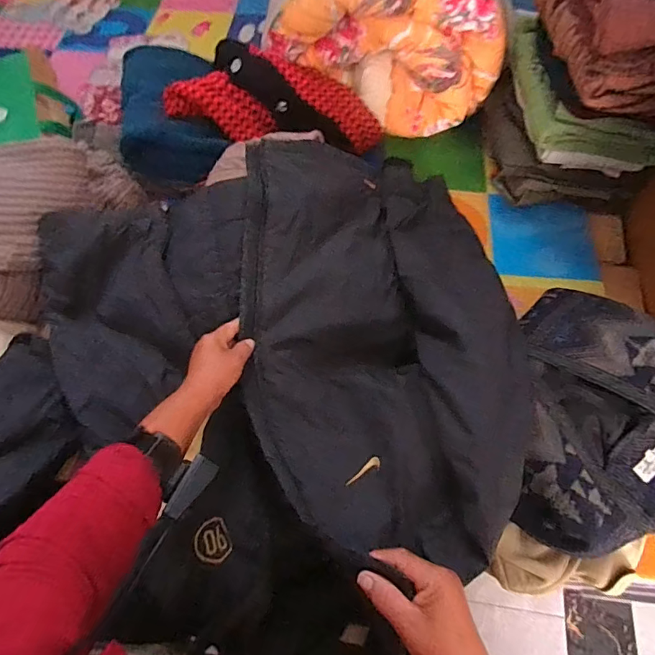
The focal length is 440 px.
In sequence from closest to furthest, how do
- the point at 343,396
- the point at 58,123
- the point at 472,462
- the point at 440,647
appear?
the point at 440,647 → the point at 472,462 → the point at 343,396 → the point at 58,123

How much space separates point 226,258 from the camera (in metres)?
0.630

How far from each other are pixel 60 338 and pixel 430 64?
75.7 centimetres

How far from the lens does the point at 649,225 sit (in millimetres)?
748

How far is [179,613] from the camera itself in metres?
0.508

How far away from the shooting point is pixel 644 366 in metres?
0.550

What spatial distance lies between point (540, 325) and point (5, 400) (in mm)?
717

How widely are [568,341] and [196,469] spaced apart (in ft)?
1.585

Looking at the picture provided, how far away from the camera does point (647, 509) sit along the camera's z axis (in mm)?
488

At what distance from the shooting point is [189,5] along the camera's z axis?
1198 mm

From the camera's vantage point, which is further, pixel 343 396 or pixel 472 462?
pixel 343 396

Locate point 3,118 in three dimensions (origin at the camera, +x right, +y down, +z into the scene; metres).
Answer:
(-0.585, -0.377, 0.815)

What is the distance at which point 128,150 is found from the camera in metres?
0.786

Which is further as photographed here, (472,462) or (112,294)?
(112,294)

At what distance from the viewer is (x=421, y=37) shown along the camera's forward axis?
77.4 cm

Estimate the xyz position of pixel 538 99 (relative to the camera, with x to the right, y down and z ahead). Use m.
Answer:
(0.349, -0.374, 0.732)

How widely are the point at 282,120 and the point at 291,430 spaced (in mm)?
588

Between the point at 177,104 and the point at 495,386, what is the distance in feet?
2.341

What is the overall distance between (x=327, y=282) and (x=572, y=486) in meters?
0.390

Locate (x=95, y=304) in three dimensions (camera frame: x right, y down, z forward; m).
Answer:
(-0.347, -0.033, 0.667)

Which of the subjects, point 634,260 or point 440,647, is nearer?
point 440,647

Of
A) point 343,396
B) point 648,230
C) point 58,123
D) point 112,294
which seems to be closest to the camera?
point 343,396

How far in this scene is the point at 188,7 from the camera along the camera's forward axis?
119.3 cm
